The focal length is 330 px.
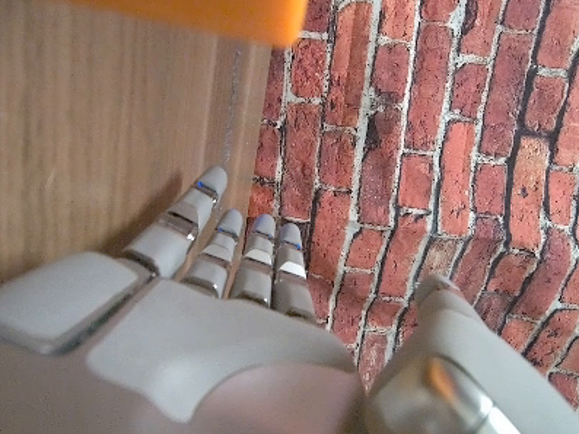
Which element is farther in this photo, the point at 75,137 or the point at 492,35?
the point at 492,35

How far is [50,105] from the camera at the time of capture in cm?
8.8

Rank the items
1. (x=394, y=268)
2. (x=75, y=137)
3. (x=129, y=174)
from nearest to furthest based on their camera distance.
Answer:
(x=75, y=137), (x=129, y=174), (x=394, y=268)

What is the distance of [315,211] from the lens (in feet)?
1.819

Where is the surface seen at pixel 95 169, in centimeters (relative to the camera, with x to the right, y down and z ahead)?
(-6.5, -1.5, 11.2)

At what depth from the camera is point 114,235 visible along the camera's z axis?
0.132 meters

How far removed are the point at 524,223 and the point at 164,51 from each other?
0.629m

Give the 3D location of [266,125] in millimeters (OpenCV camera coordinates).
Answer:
(-39, -141, 551)

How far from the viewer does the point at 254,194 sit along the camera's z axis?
1.858 feet

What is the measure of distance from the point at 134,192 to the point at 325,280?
1.675ft

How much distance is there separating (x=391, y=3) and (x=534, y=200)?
39.3cm

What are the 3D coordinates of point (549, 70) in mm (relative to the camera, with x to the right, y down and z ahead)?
(433, -225, 541)

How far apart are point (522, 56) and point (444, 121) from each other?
15.8 cm

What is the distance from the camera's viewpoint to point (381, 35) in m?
0.523

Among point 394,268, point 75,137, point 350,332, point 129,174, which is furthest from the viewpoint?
point 350,332

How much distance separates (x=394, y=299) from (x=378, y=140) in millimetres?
284

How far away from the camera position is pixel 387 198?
0.549 m

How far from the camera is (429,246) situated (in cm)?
56.9

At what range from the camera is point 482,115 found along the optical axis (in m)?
0.551

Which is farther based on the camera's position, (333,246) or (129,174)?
(333,246)

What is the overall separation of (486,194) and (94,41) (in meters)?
0.608

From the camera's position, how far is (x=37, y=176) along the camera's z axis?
8.7 cm
